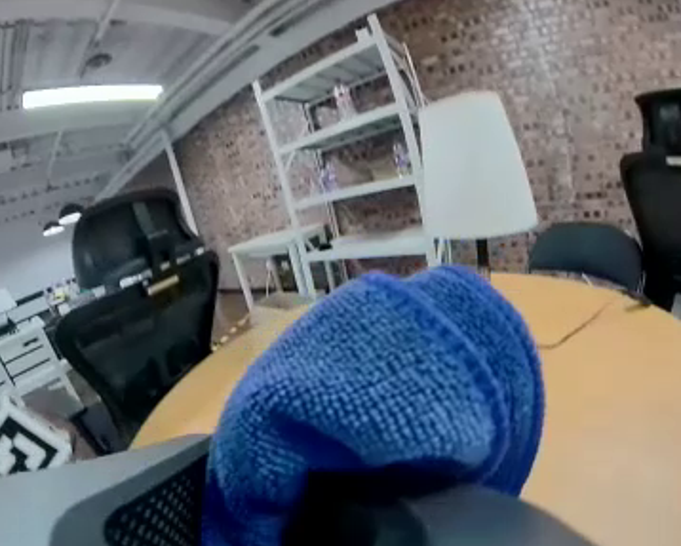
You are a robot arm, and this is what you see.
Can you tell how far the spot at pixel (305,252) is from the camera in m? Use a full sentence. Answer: The camera sees the spot at pixel (305,252) at a depth of 2.22 metres.
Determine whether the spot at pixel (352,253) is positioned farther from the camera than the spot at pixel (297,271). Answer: No.
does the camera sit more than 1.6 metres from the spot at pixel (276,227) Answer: Yes.
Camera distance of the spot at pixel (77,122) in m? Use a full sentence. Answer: Relative to the camera, the spot at pixel (77,122) sits at a depth of 2.09 metres.
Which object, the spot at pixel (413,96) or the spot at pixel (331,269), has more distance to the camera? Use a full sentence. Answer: Given the spot at pixel (413,96) and the spot at pixel (331,269), the farther one from the lens is the spot at pixel (331,269).
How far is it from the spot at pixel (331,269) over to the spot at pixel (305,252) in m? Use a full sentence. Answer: Measured point to point, the spot at pixel (331,269) and the spot at pixel (305,252) are 0.68 metres apart.
